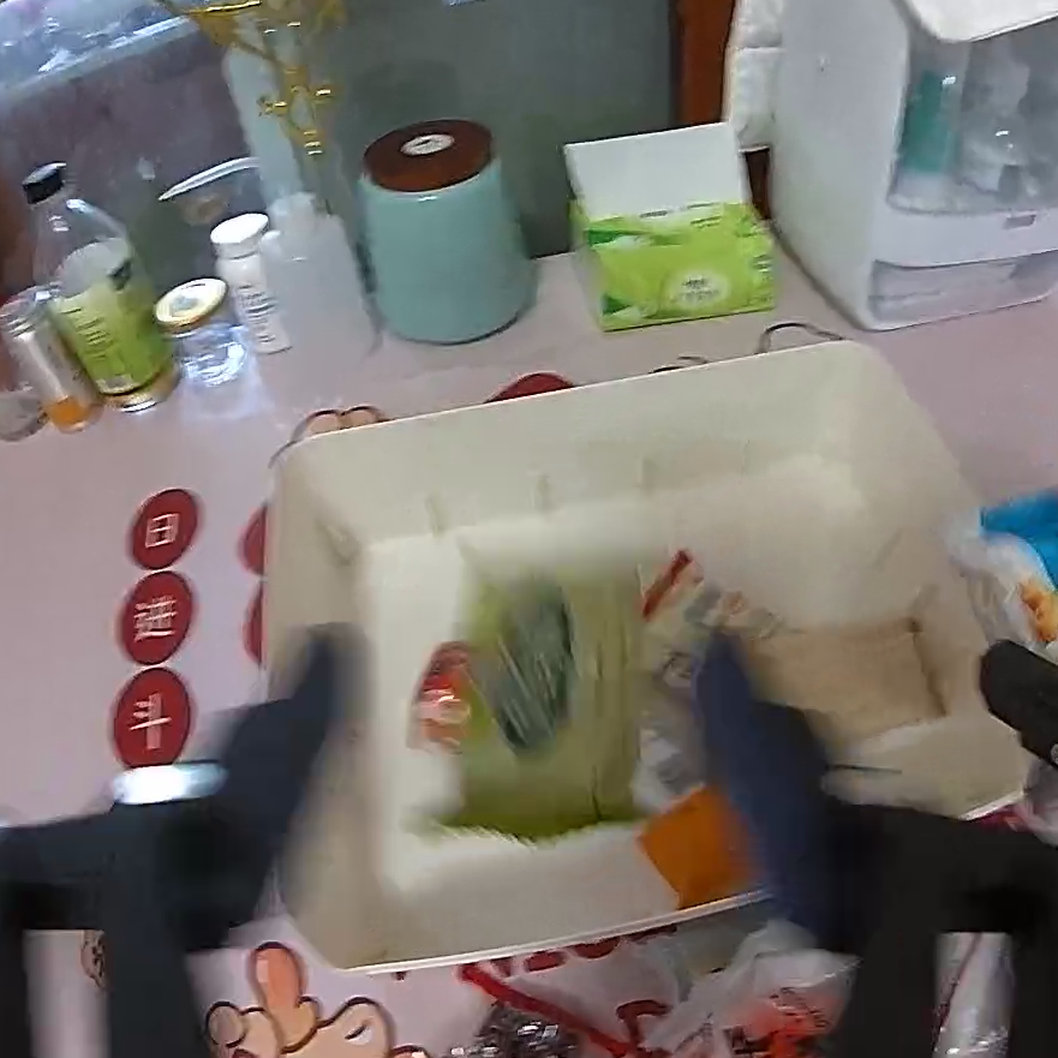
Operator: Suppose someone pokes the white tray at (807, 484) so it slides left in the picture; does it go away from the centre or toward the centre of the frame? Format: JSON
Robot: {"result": "toward the centre"}
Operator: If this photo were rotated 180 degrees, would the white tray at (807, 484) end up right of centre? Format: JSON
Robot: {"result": "no"}
